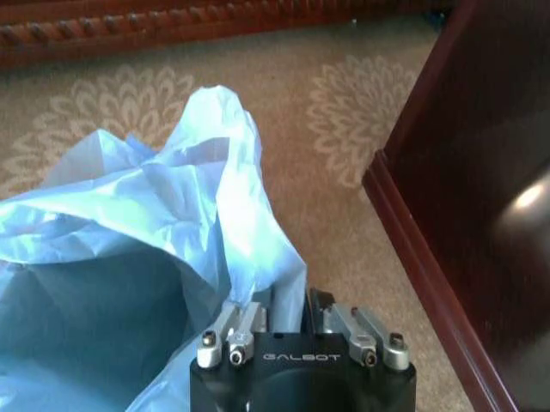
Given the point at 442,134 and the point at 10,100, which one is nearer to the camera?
the point at 442,134

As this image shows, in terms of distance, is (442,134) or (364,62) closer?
(442,134)

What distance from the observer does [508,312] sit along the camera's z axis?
1.287 ft

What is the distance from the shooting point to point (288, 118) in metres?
0.669

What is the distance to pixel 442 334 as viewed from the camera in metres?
0.482

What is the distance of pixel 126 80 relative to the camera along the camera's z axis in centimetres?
64.1

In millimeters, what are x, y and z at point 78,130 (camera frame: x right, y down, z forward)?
(-407, -119, 563)

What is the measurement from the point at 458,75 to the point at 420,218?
186mm

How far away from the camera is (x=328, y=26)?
34.25 inches

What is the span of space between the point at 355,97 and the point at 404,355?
694mm

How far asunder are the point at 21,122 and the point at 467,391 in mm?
898

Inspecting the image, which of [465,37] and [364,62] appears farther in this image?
[364,62]

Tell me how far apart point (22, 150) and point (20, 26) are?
165mm

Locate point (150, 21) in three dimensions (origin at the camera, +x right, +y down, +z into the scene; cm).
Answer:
(-25.8, -28.3, 55.8)

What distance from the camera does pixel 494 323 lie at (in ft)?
1.341

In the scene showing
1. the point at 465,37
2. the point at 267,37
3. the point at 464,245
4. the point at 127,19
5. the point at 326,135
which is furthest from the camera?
the point at 267,37

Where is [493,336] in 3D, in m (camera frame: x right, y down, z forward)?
(0.318, 0.141, 0.412)

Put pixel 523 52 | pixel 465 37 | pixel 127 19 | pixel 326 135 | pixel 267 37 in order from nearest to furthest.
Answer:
pixel 523 52
pixel 465 37
pixel 127 19
pixel 326 135
pixel 267 37

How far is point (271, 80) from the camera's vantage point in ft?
2.362

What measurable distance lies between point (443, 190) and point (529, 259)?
0.429ft

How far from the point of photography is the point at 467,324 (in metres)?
0.442

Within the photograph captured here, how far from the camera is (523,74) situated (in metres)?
0.340

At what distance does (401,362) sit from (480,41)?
0.400 metres
